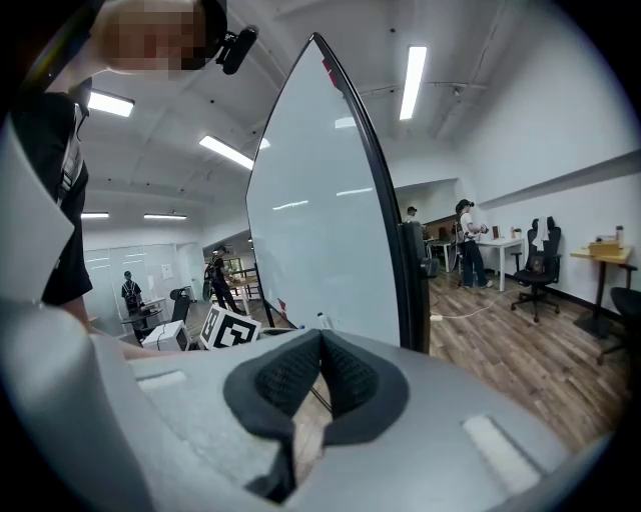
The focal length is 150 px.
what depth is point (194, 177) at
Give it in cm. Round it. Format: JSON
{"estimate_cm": 304}

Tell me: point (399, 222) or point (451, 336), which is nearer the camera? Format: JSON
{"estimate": "point (399, 222)"}

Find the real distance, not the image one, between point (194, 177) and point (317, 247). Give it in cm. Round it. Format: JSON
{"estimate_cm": 479}

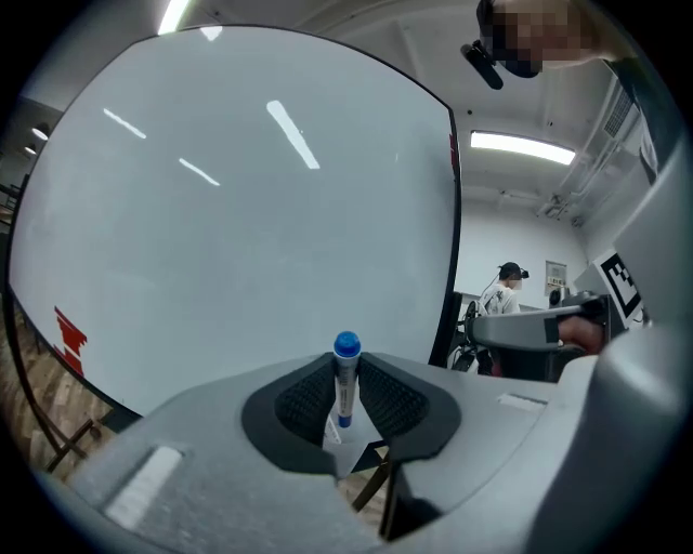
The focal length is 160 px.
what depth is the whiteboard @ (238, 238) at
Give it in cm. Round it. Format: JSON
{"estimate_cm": 16}

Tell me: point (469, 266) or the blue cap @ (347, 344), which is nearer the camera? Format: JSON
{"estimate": "blue cap @ (347, 344)"}

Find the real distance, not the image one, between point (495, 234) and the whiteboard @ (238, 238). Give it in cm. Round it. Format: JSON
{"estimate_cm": 334}

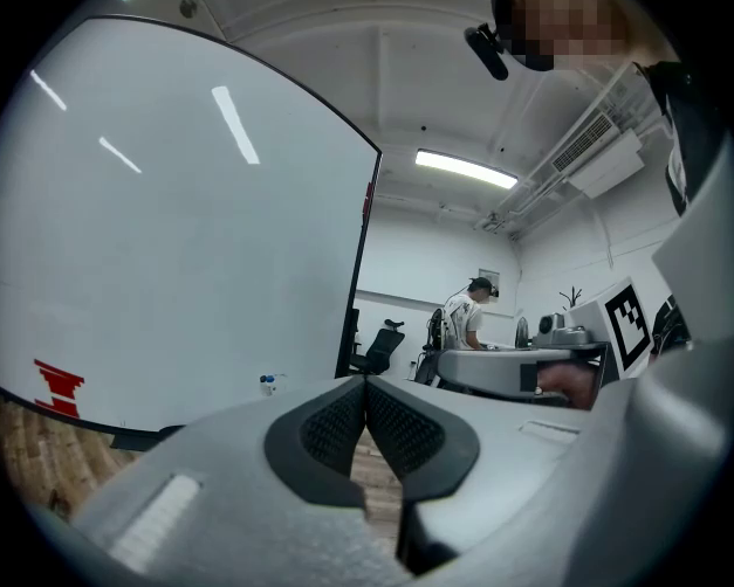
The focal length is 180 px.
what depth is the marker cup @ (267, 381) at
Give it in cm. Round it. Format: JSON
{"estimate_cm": 33}

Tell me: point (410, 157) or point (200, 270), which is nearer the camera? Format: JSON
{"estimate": "point (200, 270)"}

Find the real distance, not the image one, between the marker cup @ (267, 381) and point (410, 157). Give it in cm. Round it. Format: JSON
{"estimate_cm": 305}

